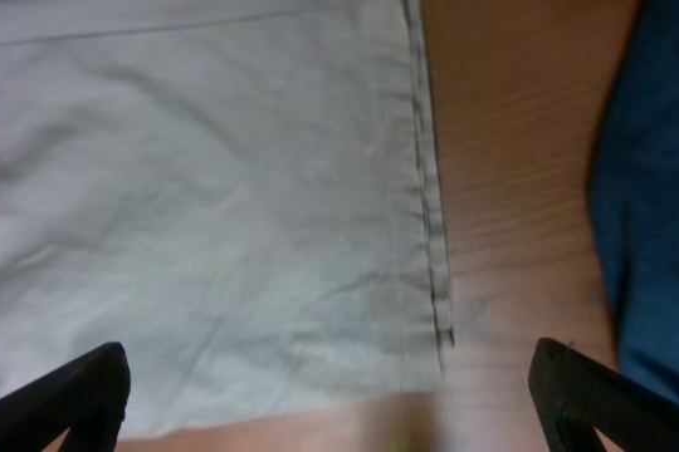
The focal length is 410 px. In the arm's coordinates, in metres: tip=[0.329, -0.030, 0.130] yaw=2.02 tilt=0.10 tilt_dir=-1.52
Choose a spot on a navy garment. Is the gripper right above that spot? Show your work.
Navy garment: pixel (660, 196)
Where the gripper would land: (351, 191)
Error right in the image ~ 0.146 m
Error up in the image ~ 0.010 m
Image right, in the arm's axes = (cos(yaw), sin(yaw)) = (cos(2.02), sin(2.02)) = (-0.434, 0.901)
Image up, in the arm's axes = (-sin(yaw), cos(yaw)) = (-0.901, -0.434)
Move = error right * image right + error up * image up = 0.146 * (-0.434, 0.901) + 0.010 * (-0.901, -0.434) = (-0.072, 0.127) m
Goal = tip + move = (0.329, -0.030) + (-0.072, 0.127) = (0.257, 0.097) m
Distance to move = sqrt((-0.072)**2 + 0.127**2) = 0.146 m
Lined up (within 0.02 m)? 0.146 >= 0.02, so no
